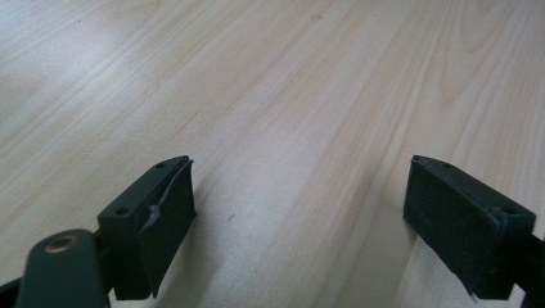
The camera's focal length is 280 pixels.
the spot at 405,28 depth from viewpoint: 6.2 inches
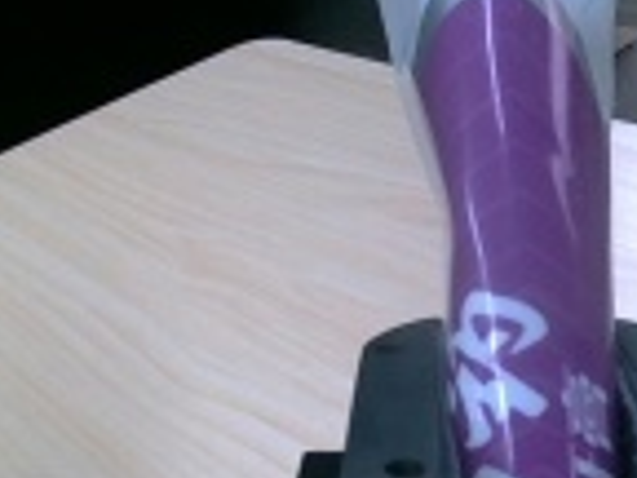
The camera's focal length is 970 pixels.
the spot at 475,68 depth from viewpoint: 3.9 inches
